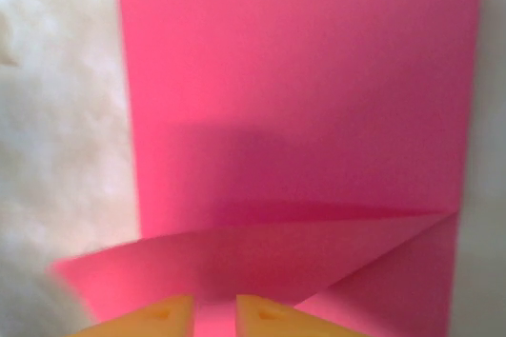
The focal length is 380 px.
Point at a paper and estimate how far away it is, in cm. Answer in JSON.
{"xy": [301, 67], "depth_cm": 9.2}
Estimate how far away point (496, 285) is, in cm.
7.9
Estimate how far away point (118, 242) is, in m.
0.14
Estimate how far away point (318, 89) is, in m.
0.09
